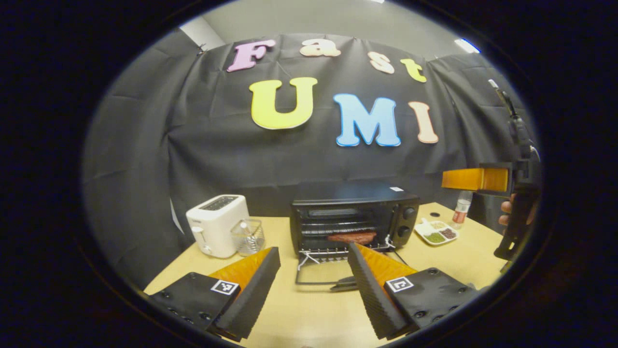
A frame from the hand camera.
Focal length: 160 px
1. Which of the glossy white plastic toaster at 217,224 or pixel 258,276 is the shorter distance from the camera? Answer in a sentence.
Comparing the glossy white plastic toaster at 217,224 with pixel 258,276, the nearer to the camera is pixel 258,276.
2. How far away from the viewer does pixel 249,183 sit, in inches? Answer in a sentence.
From the lens, pixel 249,183 is about 28.0 inches away.
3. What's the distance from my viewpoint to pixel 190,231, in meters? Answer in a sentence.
Pixel 190,231 lies at roughly 0.683 meters from the camera.
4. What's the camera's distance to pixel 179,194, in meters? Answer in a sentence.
The z-distance from the camera to pixel 179,194 is 0.657 meters.
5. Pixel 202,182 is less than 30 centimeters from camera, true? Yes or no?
no
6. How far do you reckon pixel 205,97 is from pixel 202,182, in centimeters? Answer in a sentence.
distance from pixel 205,97 to pixel 202,182 is roughly 55.7 centimeters
